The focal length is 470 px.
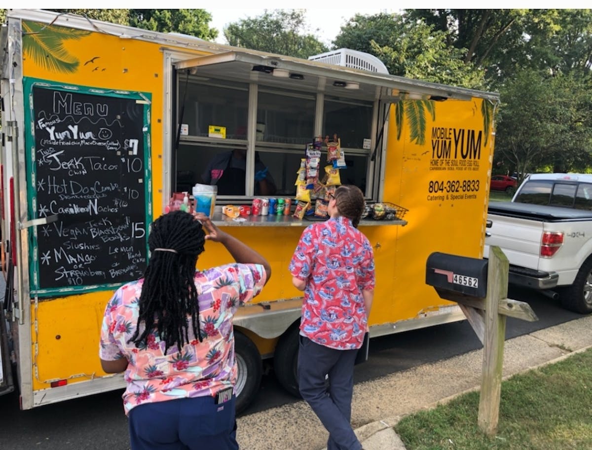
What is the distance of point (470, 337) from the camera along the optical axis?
5742 mm

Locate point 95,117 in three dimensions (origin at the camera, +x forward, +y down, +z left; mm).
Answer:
(2979, -686, 1273)

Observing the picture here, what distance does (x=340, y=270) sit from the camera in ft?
9.20

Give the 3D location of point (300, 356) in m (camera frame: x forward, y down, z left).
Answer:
(2.98, 0.83, -0.03)

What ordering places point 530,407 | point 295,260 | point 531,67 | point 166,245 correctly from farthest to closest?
point 531,67, point 530,407, point 295,260, point 166,245

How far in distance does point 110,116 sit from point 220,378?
197 centimetres

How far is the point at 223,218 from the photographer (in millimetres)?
3516

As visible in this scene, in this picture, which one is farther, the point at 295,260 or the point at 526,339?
the point at 526,339

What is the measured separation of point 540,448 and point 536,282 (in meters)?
3.43

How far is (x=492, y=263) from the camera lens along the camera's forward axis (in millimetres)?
3143

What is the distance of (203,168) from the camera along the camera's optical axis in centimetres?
377

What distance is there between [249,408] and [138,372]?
2.33 metres

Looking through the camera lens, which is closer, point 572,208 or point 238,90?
point 238,90

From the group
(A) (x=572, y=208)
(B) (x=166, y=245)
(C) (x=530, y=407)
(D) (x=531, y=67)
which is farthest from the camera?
(D) (x=531, y=67)

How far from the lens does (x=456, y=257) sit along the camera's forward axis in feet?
11.3

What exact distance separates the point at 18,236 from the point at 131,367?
1.58 metres

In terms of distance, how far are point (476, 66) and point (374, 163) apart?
76.0ft

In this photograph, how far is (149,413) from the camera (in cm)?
173

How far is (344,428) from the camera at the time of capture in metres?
2.85

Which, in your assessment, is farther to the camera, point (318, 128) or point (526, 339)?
point (526, 339)

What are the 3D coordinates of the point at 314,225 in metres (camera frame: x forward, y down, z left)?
(2.85, 0.00, -0.11)

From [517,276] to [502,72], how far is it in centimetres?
2354

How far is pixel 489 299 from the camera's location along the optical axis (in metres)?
3.19
